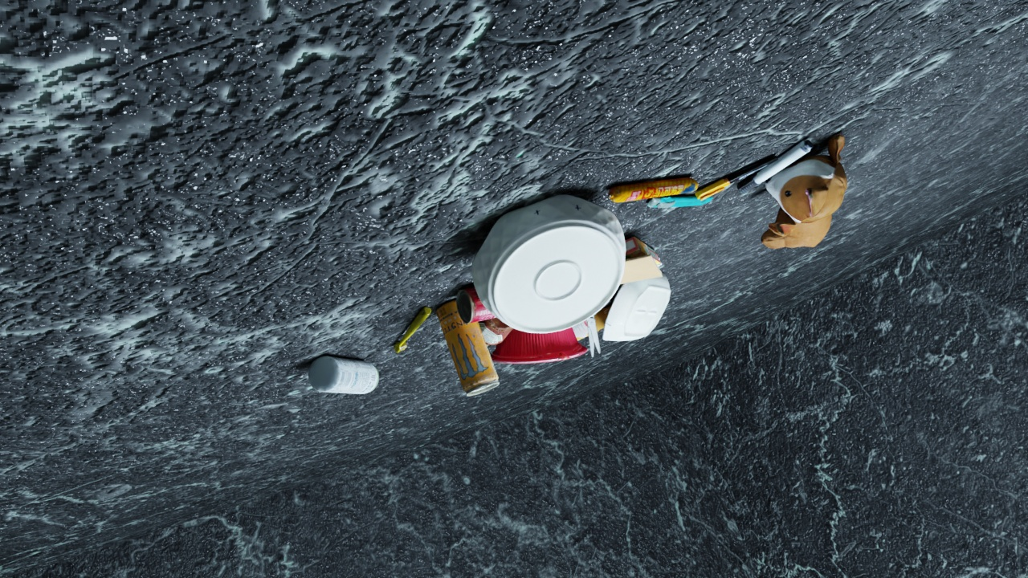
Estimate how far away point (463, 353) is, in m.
1.127
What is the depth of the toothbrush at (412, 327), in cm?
120.8
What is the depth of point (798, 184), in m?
1.071
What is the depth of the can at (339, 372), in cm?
124.0
